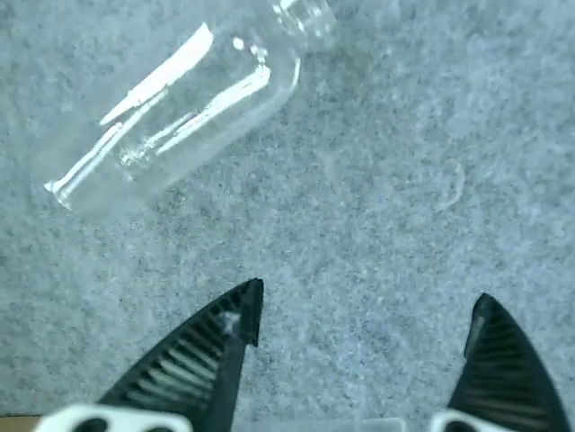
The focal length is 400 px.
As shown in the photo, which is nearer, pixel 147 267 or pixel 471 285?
pixel 471 285

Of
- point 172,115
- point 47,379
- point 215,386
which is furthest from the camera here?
point 47,379

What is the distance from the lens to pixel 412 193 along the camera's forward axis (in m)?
0.152

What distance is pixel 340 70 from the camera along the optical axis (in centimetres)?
14.6

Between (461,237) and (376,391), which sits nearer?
(461,237)

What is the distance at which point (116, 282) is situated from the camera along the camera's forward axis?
0.195 metres

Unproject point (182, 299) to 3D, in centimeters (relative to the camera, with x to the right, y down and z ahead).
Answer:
(-5.3, 3.8, 18.9)

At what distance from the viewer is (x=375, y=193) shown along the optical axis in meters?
0.155

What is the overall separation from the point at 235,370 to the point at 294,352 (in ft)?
0.283

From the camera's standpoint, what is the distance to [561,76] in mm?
132

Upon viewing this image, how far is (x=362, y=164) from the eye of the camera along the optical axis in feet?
0.503

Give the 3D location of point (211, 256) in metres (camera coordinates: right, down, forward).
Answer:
(-0.038, 0.017, 0.179)

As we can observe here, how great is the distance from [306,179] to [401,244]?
0.147 ft

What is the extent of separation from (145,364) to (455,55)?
0.131 metres

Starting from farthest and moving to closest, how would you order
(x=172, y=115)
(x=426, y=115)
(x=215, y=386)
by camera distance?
(x=172, y=115) > (x=426, y=115) > (x=215, y=386)

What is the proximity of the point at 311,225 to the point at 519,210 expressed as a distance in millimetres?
76

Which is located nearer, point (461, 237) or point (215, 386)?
point (215, 386)

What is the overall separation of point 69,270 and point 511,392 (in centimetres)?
19.6

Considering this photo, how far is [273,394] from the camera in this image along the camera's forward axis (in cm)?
19.1

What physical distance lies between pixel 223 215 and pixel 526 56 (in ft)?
0.410

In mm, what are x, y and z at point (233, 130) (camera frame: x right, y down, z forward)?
(-26, -34, 162)

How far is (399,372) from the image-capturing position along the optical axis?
0.173 metres

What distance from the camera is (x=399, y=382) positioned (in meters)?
0.174
